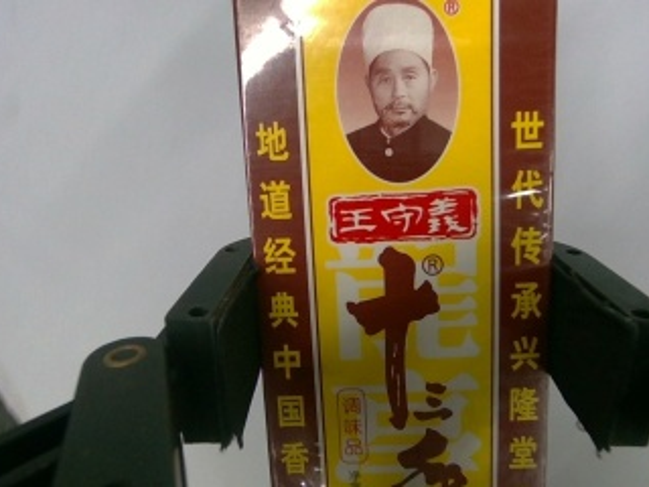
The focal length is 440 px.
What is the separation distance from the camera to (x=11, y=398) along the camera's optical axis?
0.576 ft

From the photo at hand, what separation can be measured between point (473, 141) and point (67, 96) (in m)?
0.152

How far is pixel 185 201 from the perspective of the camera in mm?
152

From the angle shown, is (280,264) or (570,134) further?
(570,134)

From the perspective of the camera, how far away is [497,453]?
7.8 cm

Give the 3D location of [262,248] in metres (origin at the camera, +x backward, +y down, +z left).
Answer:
(-0.077, 0.001, 0.011)

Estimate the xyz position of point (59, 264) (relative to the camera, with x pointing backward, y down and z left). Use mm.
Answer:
(-167, 8, 97)

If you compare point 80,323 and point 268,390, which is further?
point 80,323

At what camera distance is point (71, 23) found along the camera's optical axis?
0.160 m

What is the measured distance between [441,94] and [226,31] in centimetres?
10.0

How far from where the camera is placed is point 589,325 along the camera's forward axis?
68 millimetres

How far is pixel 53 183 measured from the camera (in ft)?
0.542

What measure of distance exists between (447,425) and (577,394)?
0.023 metres

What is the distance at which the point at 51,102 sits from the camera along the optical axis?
164mm

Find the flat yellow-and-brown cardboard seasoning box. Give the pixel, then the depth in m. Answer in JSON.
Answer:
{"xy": [398, 244], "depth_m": 0.074}

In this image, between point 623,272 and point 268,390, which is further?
point 623,272

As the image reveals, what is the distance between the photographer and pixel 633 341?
0.060 m

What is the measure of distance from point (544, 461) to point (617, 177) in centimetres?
8.2
